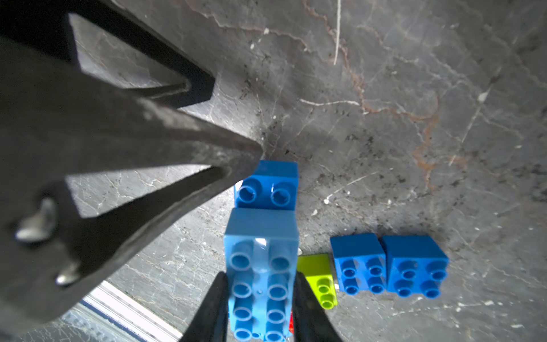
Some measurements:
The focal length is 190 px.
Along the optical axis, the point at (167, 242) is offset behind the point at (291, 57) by 72 mm.
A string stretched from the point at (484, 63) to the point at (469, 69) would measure 6 mm.
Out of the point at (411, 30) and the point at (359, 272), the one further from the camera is the point at (359, 272).
